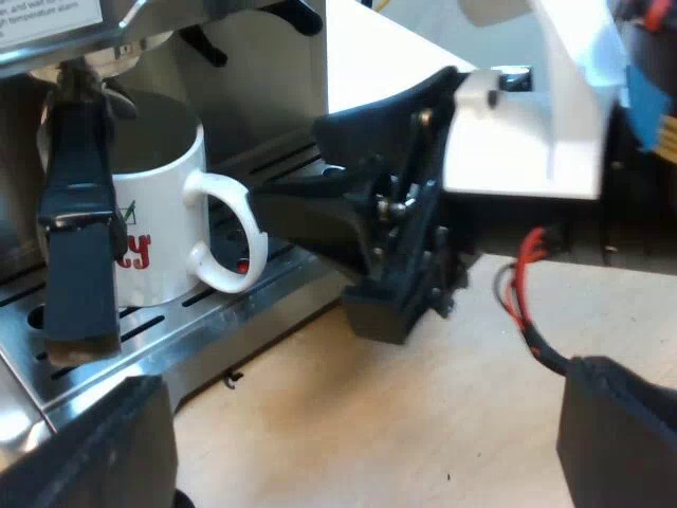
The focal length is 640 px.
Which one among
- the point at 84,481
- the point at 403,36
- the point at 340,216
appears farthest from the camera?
the point at 403,36

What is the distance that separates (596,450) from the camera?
0.106m

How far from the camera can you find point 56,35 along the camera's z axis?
0.221 meters

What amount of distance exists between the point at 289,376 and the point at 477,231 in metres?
0.216

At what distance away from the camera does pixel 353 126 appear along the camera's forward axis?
285 mm

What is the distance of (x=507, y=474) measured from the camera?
0.384 meters

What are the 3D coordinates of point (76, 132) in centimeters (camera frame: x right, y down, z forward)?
(-10.2, -5.2, 24.5)

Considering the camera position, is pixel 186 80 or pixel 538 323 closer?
pixel 186 80

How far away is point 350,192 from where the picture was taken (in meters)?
0.244

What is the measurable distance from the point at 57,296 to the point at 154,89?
226 millimetres

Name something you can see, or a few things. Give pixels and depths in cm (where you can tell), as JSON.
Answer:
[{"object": "espresso machine", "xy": [264, 74], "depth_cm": 44.8}, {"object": "label", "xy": [48, 13]}, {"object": "white mug", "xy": [159, 201], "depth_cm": 32.0}]

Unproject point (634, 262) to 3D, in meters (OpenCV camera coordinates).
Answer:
(0.097, -0.002, 0.218)

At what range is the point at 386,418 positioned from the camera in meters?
0.402

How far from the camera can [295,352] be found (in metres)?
0.428

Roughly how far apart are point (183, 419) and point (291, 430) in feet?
0.212

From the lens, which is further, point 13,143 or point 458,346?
point 458,346

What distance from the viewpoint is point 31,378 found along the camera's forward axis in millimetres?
330

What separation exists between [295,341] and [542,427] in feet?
0.553
